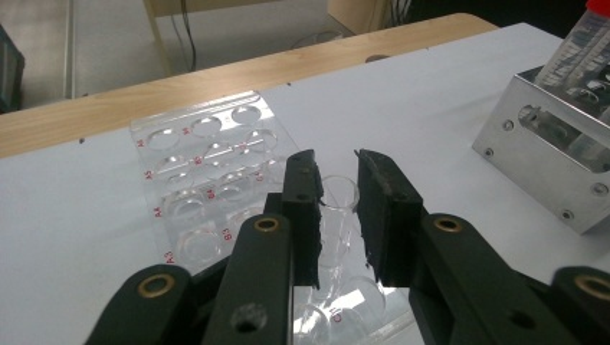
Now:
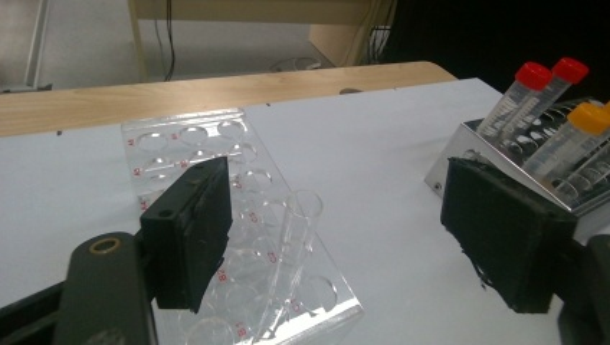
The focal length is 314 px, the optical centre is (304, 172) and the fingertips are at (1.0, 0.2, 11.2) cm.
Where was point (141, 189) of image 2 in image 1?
[163, 190]
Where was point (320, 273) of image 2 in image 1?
[362, 273]
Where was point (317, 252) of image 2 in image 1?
[356, 247]
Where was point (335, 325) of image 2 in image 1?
[388, 337]
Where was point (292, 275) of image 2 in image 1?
[332, 273]
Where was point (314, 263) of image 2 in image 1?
[354, 261]
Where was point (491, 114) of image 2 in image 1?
[553, 58]
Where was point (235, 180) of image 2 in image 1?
[257, 171]
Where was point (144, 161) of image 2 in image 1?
[156, 162]
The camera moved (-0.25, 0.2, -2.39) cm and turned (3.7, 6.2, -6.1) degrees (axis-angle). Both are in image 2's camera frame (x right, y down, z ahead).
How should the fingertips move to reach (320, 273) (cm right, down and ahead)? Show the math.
In image 1: (362, 273)
Lens distortion: small
Corrected for the turn = (362, 273) rotated by (-3.7, -6.2, 6.1) degrees = (316, 298)
Disparity in y = 298 - 273 = 25 px
Pixels from centre = 298 - 172 = 126 px
Depth = (focal length * move down - pixels from centre * move ahead) / disparity = (314 * 0.2 - 126 * (-2.39)) / 25 = (62.8 - (-301.14)) / 25 = 363.94 / 25 = 14.6 cm
Right of the camera = (x - centre x) * depth / focal length = (320 - 304) * 14.6 / 314 = 0.7 cm
Down from the camera = (y - centre y) * depth / focal length = (273 - 172) * 14.6 / 314 = 4.7 cm
Offset = (right, down, depth) - fingertips = (0.7, 4.7, 14.6) - (1.0, 0.2, 11.2) = (-0.3, 4.5, 3.4) cm
Would closing now pinch that exact spot? no
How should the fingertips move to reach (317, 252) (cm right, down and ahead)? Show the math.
In image 1: (356, 247)
Lens distortion: small
Corrected for the turn = (356, 247) rotated by (-3.7, -6.2, 6.1) degrees = (313, 271)
Disparity in y = 271 - 252 = 19 px
Pixels from centre = 271 - 172 = 99 px
Depth = (focal length * move down - pixels from centre * move ahead) / disparity = (314 * 0.2 - 99 * (-2.39)) / 19 = (62.8 - (-236.61)) / 19 = 299.41 / 19 = 15.8 cm
Right of the camera = (x - centre x) * depth / focal length = (317 - 304) * 15.8 / 314 = 0.7 cm
Down from the camera = (y - centre y) * depth / focal length = (252 - 172) * 15.8 / 314 = 4.0 cm
Offset = (right, down, depth) - fingertips = (0.7, 4.0, 15.8) - (1.0, 0.2, 11.2) = (-0.3, 3.8, 4.6) cm
Would closing now pinch that exact spot? no
